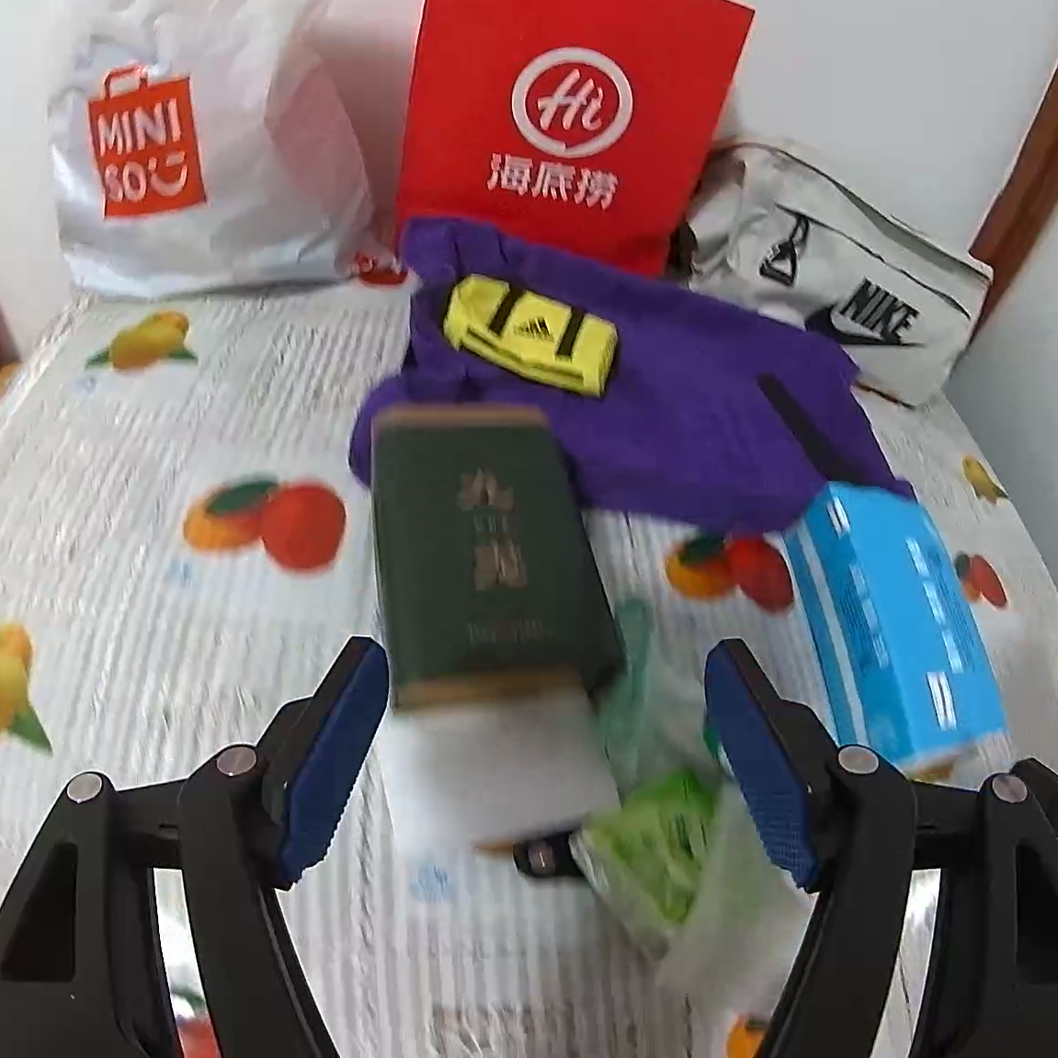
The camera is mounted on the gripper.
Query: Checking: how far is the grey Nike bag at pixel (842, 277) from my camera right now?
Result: 0.412 metres
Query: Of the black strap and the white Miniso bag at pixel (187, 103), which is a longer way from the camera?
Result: the black strap
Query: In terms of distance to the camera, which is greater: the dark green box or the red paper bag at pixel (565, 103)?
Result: the red paper bag
